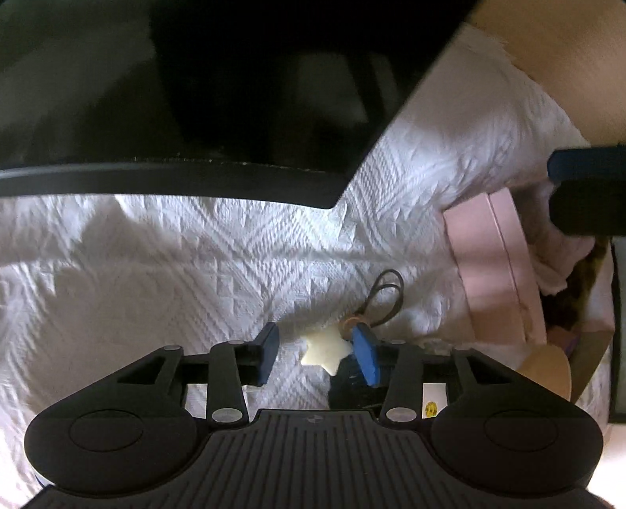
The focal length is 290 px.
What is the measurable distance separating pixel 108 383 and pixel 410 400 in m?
0.080

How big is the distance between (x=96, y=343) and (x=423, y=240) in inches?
7.90

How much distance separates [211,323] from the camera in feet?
0.438

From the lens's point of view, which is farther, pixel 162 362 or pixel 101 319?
pixel 101 319

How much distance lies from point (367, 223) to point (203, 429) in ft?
0.484

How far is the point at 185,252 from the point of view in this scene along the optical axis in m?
0.131

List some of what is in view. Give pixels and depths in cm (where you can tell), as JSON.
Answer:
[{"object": "white textured bedspread", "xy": [162, 257], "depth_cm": 12.5}, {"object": "pink box", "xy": [496, 274]}]

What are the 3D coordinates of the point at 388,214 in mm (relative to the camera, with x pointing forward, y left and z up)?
(180, -48, 25)

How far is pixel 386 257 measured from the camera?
0.181m

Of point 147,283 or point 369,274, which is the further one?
point 369,274

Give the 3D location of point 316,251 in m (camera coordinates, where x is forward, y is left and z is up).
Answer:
(0.164, -0.002, 0.001)

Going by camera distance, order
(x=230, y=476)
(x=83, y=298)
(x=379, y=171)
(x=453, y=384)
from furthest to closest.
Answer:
(x=379, y=171) > (x=83, y=298) > (x=453, y=384) > (x=230, y=476)

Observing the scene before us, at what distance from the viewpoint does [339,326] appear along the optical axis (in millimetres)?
161

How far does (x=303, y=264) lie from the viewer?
160 mm

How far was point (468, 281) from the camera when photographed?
0.197m

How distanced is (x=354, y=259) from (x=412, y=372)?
0.102m

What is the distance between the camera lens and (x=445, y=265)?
0.195m

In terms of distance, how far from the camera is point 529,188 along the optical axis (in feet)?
0.628
